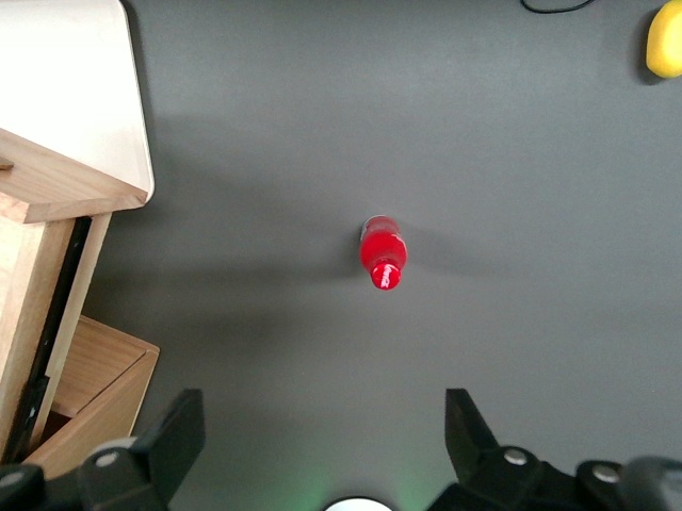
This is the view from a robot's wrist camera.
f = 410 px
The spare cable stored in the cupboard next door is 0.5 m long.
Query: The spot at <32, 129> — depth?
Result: 54.6 centimeters.
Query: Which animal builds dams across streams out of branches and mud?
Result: The beaver
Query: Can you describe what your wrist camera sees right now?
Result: I'm looking down at a plain grey surface with a small red bottle near the middle and part of a yellow object in the top right corner. On the left is a light wooden piece of furniture with an open drawer and a pale top. My dark gripper fingers show along the bottom edge.
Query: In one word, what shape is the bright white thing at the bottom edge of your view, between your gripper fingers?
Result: Round
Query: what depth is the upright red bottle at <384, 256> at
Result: 40.2 centimeters.
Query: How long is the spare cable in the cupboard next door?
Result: The spare cable is 0.5 m long.
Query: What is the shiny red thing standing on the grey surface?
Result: A small red bottle
